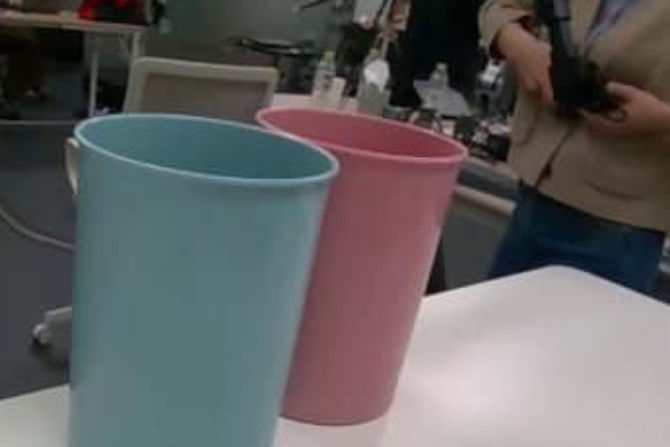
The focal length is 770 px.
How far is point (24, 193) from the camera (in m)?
3.523
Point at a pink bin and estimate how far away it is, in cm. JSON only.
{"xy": [375, 259], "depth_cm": 50.5}
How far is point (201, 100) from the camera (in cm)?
147.0
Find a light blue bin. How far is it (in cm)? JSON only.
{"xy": [189, 300], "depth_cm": 39.5}
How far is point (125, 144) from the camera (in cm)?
47.4
